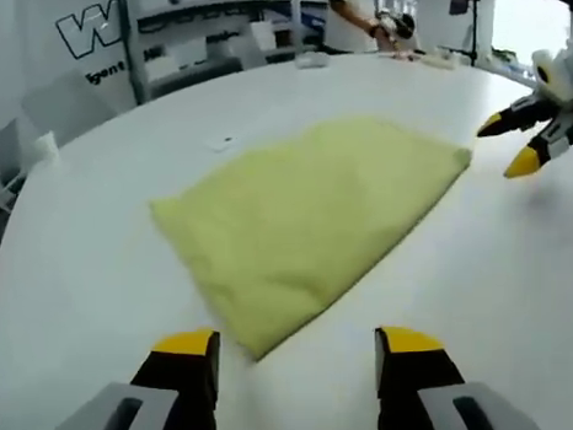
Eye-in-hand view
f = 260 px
Q1. Which has more distance from the camera: the surface at column 110, row 358 or the surface at column 328, row 66?
A1. surface at column 328, row 66

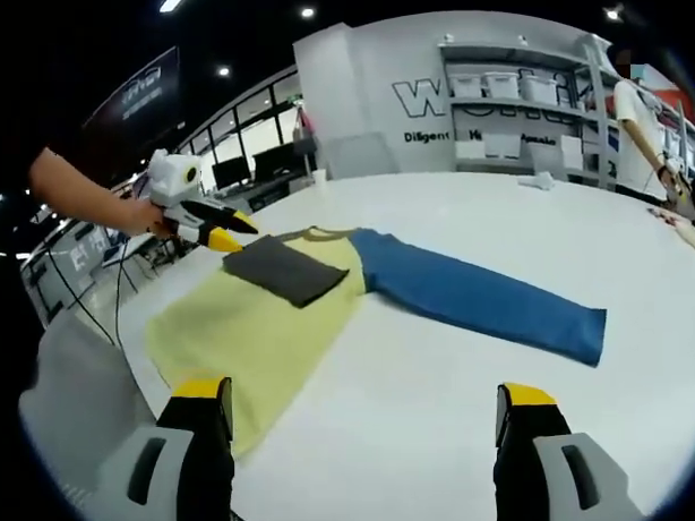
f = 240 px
Q2. Which has more distance from the camera: the surface at column 262, row 326 or the surface at column 177, row 291?
A2. surface at column 177, row 291

